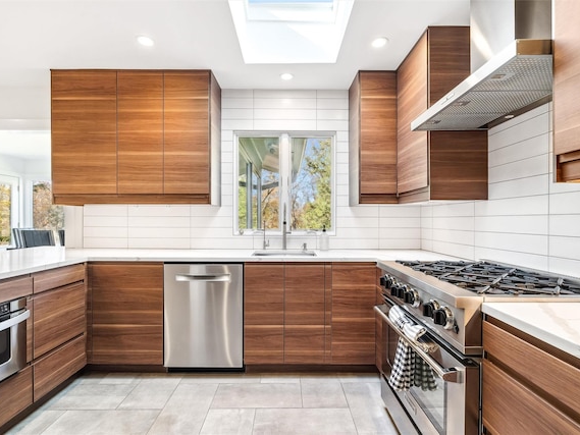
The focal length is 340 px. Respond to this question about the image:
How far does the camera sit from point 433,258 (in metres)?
2.43

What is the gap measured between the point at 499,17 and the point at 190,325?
2555 millimetres

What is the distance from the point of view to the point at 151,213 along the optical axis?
122 inches

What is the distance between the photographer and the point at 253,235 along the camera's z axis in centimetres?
312

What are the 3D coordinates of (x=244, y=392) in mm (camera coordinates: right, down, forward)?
(-301, 1154, 2238)

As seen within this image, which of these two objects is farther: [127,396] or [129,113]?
[129,113]

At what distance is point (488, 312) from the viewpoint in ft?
3.56

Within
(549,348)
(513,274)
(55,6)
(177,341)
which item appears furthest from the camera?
(177,341)

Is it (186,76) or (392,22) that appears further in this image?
(186,76)

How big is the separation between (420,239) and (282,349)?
1.59 m

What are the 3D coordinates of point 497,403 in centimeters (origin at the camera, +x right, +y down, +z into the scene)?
(64, 57, 103)

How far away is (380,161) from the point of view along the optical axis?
2.73 metres

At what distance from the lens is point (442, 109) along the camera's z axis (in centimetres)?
165

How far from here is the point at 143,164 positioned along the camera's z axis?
274 cm

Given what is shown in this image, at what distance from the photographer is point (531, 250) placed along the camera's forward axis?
179cm

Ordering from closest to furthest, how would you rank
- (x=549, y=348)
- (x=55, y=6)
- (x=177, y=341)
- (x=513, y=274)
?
(x=549, y=348) → (x=513, y=274) → (x=55, y=6) → (x=177, y=341)

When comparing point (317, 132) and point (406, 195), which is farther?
point (317, 132)

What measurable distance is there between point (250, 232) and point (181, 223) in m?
0.62

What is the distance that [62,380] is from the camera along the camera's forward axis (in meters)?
2.19

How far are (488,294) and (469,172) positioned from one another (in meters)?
1.18

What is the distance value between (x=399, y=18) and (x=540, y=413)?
6.71 feet

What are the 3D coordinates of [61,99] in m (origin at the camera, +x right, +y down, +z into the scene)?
(-1.82, -0.94, 2.73)

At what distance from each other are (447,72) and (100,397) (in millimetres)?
3018
